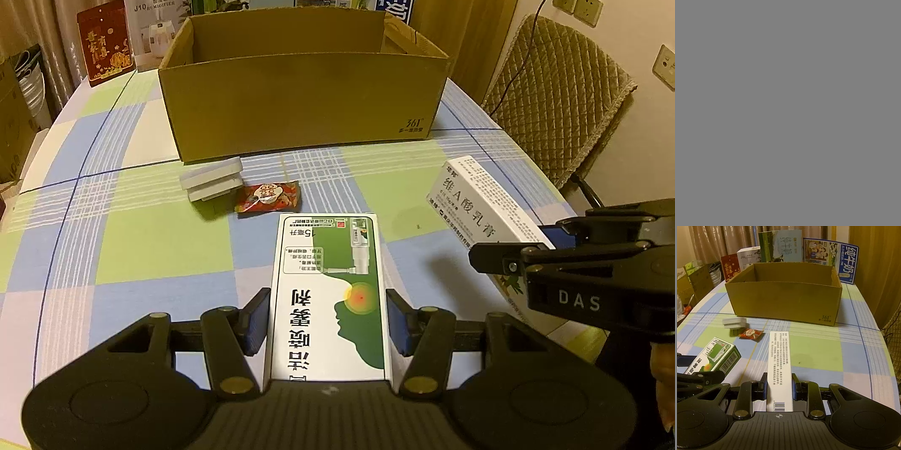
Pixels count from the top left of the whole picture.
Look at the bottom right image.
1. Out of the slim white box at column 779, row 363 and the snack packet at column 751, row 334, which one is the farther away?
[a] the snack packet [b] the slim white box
[a]
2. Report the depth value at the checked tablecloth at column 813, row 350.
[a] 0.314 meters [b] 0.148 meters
[a]
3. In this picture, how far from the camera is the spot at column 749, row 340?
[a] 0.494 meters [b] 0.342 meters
[b]
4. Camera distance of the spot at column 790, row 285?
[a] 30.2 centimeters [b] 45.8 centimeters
[a]
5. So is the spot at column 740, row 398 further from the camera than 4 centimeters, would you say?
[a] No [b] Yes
[b]
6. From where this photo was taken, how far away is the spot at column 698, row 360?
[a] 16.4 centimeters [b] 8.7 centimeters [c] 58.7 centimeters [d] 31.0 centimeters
[a]
